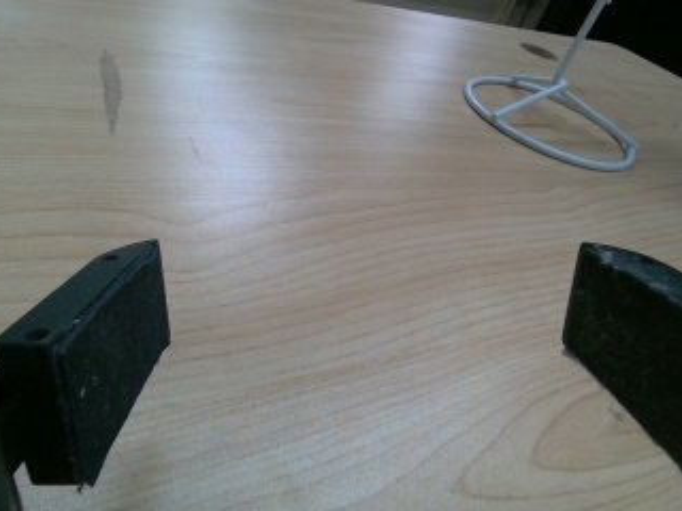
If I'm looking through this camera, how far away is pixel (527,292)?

It's 20.6 centimeters away.

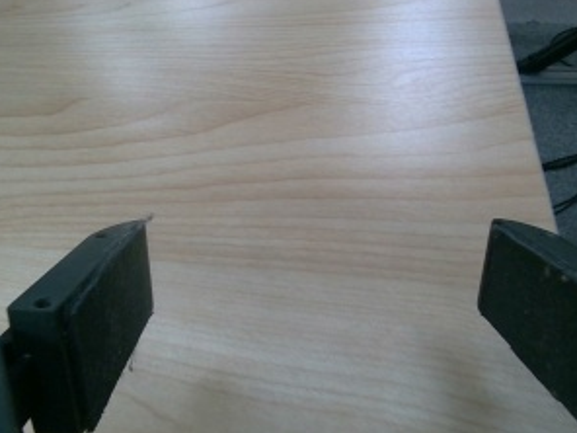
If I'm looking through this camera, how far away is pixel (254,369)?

It's 11.9 centimeters away.

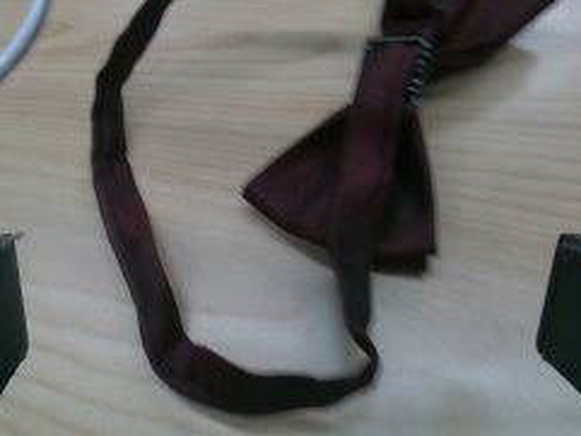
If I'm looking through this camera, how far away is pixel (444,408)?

It's 13.6 centimeters away.

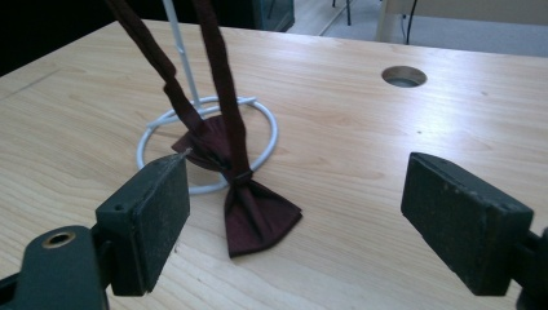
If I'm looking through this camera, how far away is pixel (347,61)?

It's 36.3 centimeters away.

